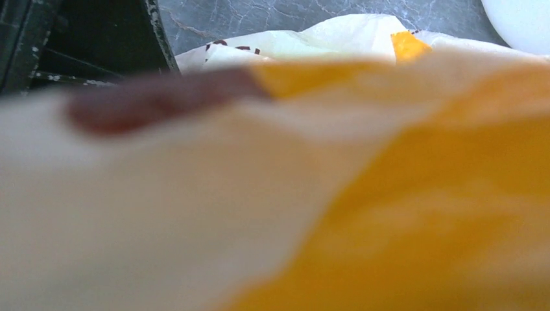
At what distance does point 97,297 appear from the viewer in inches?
2.49

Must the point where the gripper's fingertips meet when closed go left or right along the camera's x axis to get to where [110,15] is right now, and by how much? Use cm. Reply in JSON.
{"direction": "left", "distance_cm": 5.1}

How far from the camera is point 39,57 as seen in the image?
7.9 centimetres

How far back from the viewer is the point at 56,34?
85 mm

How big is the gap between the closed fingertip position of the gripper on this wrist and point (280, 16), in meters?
0.11

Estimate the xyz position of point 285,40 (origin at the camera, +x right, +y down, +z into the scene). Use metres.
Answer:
(0.007, -0.071, 0.171)

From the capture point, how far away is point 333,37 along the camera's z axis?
17.0cm

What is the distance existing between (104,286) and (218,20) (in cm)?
16.2

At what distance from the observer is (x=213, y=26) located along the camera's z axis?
17.7 cm

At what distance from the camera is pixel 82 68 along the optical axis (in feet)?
0.32

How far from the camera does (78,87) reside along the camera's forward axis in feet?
0.32

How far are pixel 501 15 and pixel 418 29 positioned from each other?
0.129 ft

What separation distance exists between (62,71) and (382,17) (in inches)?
6.55

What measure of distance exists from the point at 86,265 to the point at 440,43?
19.7 cm

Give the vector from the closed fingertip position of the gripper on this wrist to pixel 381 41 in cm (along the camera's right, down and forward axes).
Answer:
(6.5, -8.6, 1.7)

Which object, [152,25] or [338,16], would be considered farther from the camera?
[338,16]

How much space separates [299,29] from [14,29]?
13.9 cm

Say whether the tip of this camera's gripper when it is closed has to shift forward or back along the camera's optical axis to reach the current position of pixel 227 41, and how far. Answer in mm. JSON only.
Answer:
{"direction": "forward", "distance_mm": 26}

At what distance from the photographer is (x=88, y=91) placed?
0.10 metres

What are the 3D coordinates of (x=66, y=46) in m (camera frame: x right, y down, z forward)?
(-0.067, -0.036, 0.090)

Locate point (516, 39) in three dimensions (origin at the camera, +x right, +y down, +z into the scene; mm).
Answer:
(131, -63, 150)

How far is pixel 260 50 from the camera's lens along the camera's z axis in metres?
0.17

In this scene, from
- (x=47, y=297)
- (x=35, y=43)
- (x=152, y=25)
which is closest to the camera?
(x=47, y=297)

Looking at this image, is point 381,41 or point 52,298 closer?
point 52,298

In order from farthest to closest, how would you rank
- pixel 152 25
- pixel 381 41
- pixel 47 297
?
pixel 381 41 > pixel 152 25 > pixel 47 297

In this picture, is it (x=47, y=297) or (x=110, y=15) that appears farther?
(x=110, y=15)
